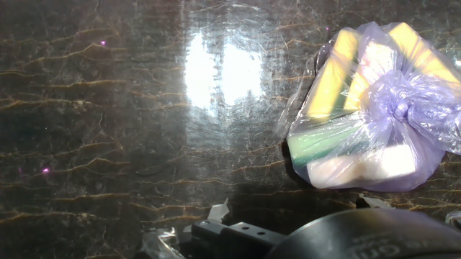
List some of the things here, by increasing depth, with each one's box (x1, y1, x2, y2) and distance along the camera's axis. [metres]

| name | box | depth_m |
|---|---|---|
| purple plastic bag | [287, 22, 461, 191] | 0.312 |
| yellow block | [344, 42, 398, 110] | 0.323 |
| yellow block | [307, 29, 360, 118] | 0.344 |

